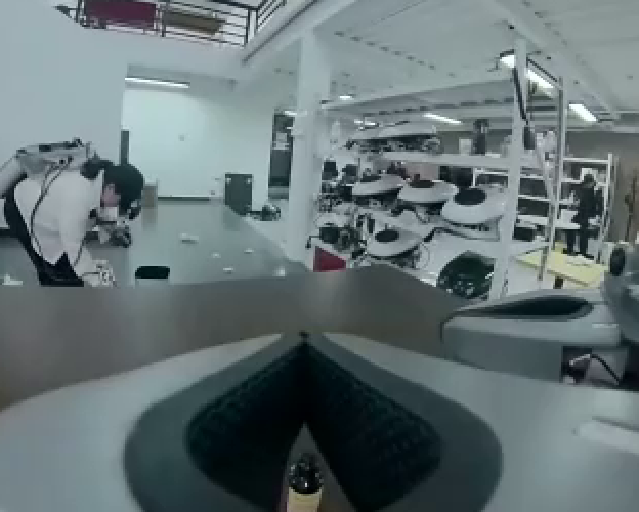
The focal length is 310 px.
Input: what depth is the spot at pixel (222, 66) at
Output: 4.173m
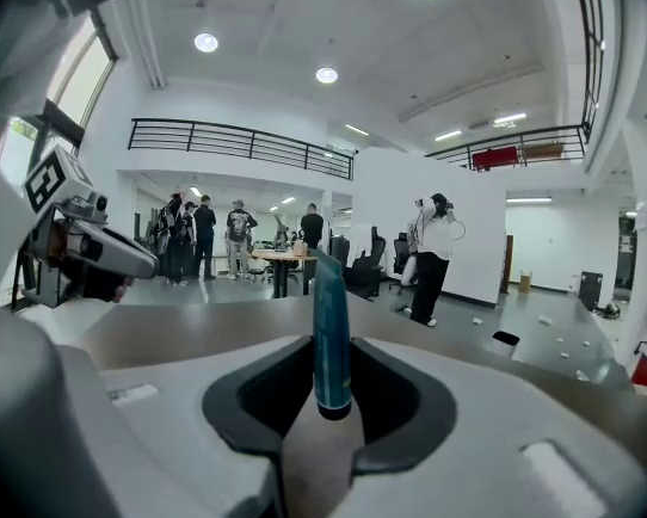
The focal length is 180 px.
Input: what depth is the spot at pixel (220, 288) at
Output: 3.104m
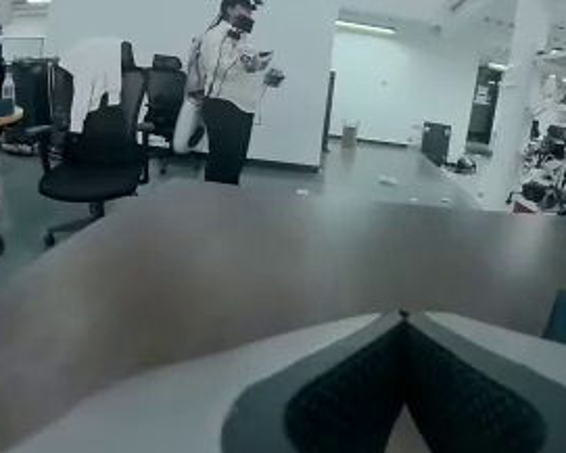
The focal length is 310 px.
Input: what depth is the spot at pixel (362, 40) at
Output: 4.808m
